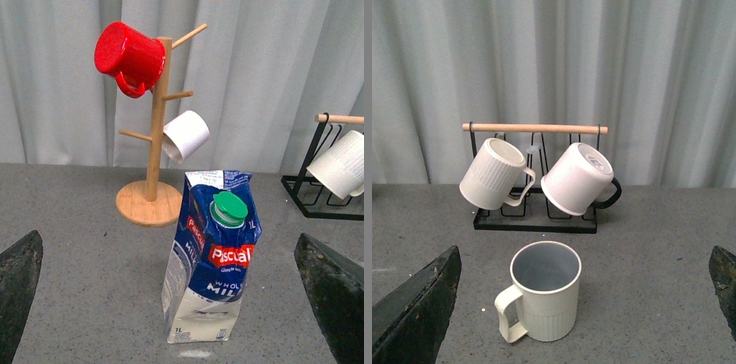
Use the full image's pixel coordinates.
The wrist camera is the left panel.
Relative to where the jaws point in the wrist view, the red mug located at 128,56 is 0.020 m up.
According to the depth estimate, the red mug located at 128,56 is 0.370 m from the camera.
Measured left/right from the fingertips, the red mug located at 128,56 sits 0.022 m left.
